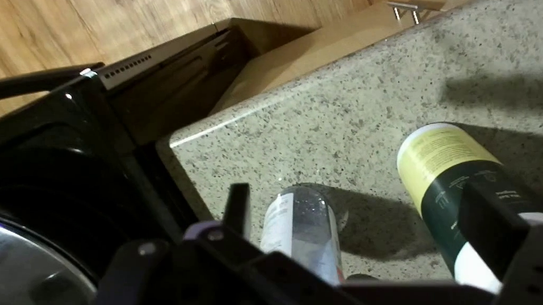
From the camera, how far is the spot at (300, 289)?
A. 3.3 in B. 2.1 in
A
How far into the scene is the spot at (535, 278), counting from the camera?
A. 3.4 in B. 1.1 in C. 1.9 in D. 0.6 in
A
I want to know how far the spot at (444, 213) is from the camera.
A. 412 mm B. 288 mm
B
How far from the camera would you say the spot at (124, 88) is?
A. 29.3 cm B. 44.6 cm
B
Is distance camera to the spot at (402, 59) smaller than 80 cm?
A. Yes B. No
A
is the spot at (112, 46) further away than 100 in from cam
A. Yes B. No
B
